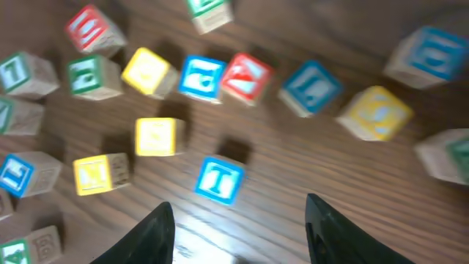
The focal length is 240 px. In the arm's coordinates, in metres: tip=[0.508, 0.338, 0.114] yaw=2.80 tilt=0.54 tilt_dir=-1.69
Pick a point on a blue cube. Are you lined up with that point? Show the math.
Blue cube: at (222, 171)
Going straight down, the gripper lands at: (250, 183)
Offset right in the picture ≈ -0.019 m
Offset up in the picture ≈ 0.011 m
Picture right, in the arm's axes = (cos(yaw), sin(yaw)) = (cos(2.80), sin(2.80)) = (-0.942, 0.335)
Picture up, in the arm's axes = (-sin(yaw), cos(yaw)) = (-0.335, -0.942)
Move = offset right * picture right + offset up * picture up = -0.019 * (-0.942, 0.335) + 0.011 * (-0.335, -0.942) = (0.014, -0.017) m
Goal = tip + move = (0.508, 0.338) + (0.014, -0.017) = (0.522, 0.321) m
Distance to move = sqrt(0.014^2 + (-0.017)^2) = 0.022 m
Lined up (within 0.02 m)? 0.022 >= 0.02, so no
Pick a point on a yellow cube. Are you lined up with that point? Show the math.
Yellow cube: at (158, 131)
Going straight down, the gripper lands at: (250, 183)
Offset right in the picture ≈ -0.070 m
Offset up in the picture ≈ 0.043 m
Picture right, in the arm's axes = (cos(yaw), sin(yaw)) = (cos(2.80), sin(2.80)) = (-0.942, 0.335)
Picture up, in the arm's axes = (-sin(yaw), cos(yaw)) = (-0.335, -0.942)
Move = offset right * picture right + offset up * picture up = -0.070 * (-0.942, 0.335) + 0.043 * (-0.335, -0.942) = (0.052, -0.064) m
Goal = tip + move = (0.508, 0.338) + (0.052, -0.064) = (0.560, 0.274) m
Distance to move = sqrt(0.052^2 + (-0.064)^2) = 0.082 m
Lined up (within 0.02 m)? 0.082 >= 0.02, so no
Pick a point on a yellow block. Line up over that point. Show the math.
Yellow block: at (147, 68)
Going straight down, the gripper lands at: (250, 183)
Offset right in the picture ≈ -0.080 m
Offset up in the picture ≈ 0.095 m
Picture right, in the arm's axes = (cos(yaw), sin(yaw)) = (cos(2.80), sin(2.80)) = (-0.942, 0.335)
Picture up, in the arm's axes = (-sin(yaw), cos(yaw)) = (-0.335, -0.942)
Move = offset right * picture right + offset up * picture up = -0.080 * (-0.942, 0.335) + 0.095 * (-0.335, -0.942) = (0.044, -0.116) m
Goal = tip + move = (0.508, 0.338) + (0.044, -0.116) = (0.552, 0.222) m
Distance to move = sqrt(0.044^2 + (-0.116)^2) = 0.124 m
Lined up to begin with (within 0.02 m)? 0.124 >= 0.02, so no
